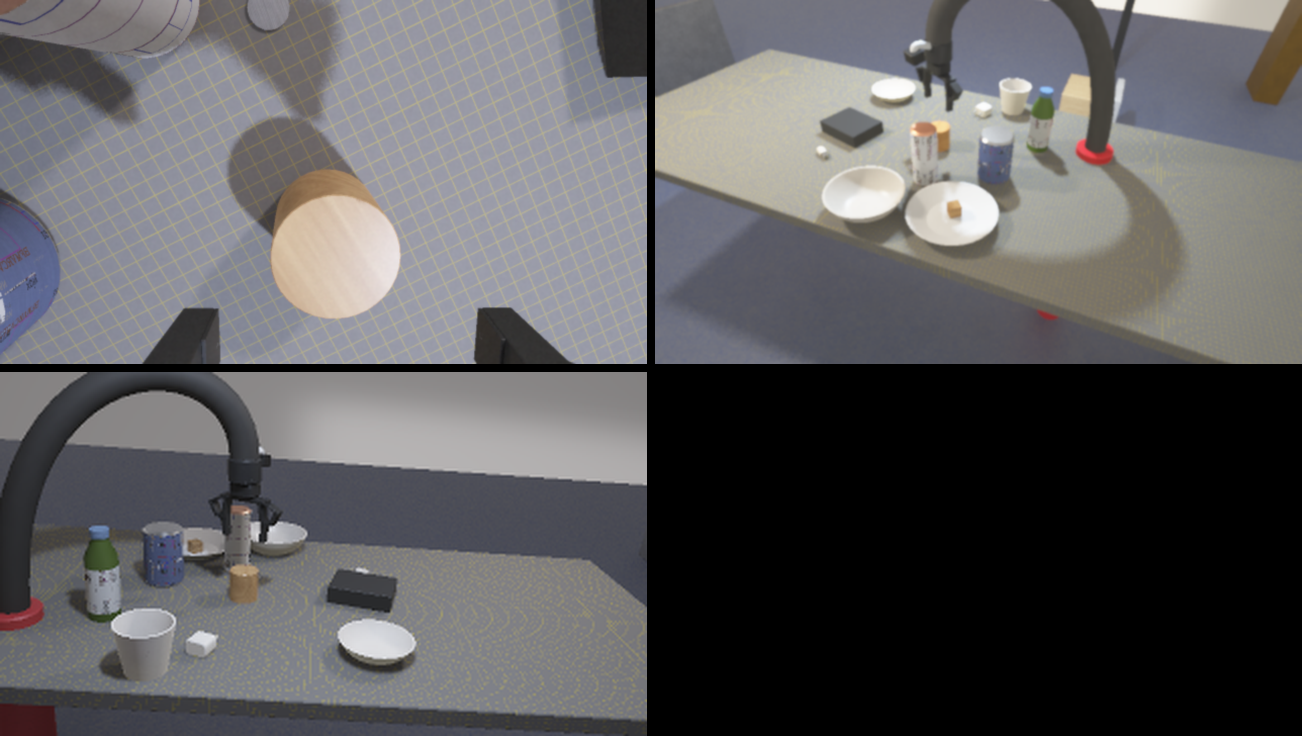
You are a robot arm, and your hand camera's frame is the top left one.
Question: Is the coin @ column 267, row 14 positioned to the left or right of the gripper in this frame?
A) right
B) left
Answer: B) left

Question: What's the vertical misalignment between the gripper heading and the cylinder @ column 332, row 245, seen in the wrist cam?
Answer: 0.003 m up.

